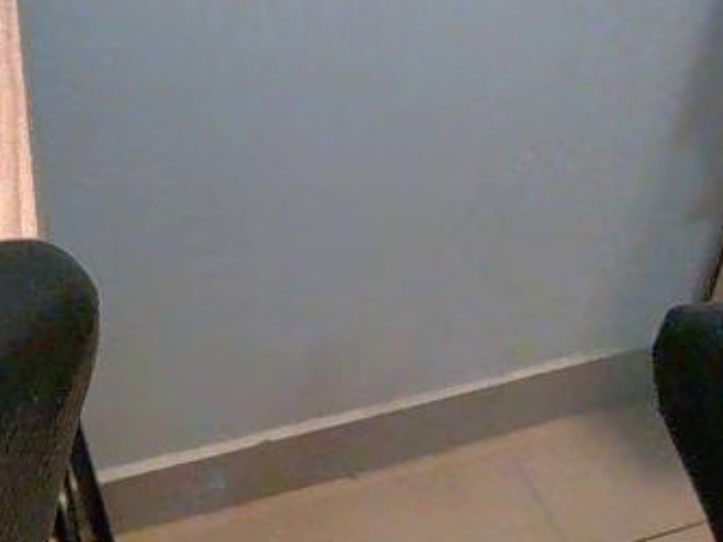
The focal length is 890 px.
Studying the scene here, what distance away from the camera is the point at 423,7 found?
689 millimetres

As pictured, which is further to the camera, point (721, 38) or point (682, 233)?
point (682, 233)

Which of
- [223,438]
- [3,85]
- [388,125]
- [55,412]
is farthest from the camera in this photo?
[223,438]

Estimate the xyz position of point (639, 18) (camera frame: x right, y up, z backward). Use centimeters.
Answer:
(23.6, 21.6, -76.8)

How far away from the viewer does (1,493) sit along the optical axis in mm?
72

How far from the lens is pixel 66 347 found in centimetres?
8.7

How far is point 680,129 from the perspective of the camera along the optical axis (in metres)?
0.862

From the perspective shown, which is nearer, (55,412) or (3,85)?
(55,412)

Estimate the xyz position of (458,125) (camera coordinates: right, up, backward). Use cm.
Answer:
(8.3, 12.6, -77.1)

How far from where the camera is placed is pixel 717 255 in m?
0.997

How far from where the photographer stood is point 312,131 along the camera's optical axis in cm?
72.3

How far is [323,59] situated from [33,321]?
62.6 cm

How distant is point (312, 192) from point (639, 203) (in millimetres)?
350

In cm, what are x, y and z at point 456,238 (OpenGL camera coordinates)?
(8.9, 3.1, -85.4)

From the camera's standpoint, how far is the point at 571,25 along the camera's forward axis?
29.40 inches

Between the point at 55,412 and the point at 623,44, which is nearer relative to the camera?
the point at 55,412

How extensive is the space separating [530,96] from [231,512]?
0.539 metres

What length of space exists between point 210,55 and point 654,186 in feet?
1.567

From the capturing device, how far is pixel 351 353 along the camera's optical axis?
0.909m

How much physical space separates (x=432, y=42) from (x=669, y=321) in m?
0.635

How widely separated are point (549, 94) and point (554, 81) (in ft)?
0.040

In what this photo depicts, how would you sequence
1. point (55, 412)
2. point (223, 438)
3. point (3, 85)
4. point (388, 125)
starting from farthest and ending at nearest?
point (223, 438) > point (388, 125) > point (3, 85) > point (55, 412)

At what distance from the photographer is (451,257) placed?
869 mm
